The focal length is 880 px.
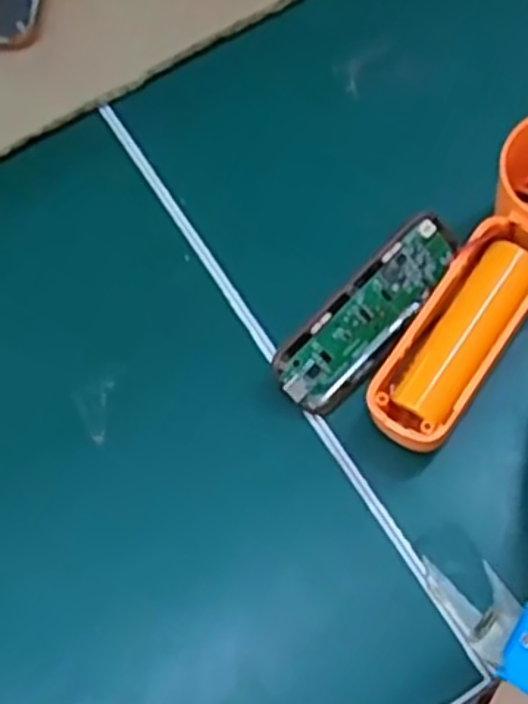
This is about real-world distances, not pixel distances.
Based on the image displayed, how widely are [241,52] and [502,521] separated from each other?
0.728 ft

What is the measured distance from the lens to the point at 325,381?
31.8 cm

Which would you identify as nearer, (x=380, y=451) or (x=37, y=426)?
(x=380, y=451)

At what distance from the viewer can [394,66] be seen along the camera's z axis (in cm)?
37.5

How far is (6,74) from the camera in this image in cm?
38.3

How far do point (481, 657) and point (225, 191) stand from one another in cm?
20.4

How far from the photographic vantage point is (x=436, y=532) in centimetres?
30.1

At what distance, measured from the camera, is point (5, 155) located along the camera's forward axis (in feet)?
1.222

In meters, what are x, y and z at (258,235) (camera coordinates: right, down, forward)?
(-0.002, -0.046, 0.360)

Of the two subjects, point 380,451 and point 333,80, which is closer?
point 380,451

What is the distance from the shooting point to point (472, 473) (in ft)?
1.013

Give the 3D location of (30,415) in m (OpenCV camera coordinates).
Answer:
(-0.097, 0.027, 0.376)

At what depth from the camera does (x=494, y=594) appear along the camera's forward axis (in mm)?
290

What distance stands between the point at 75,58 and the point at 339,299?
164mm

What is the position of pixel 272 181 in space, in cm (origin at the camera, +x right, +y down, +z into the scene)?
(0.4, -6.9, 36.7)

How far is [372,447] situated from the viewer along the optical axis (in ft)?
1.031

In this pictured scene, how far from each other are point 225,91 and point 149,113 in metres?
0.033

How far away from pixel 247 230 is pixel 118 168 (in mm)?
60

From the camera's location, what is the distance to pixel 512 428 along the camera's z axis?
31.6 cm

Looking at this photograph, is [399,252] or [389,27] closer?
[399,252]
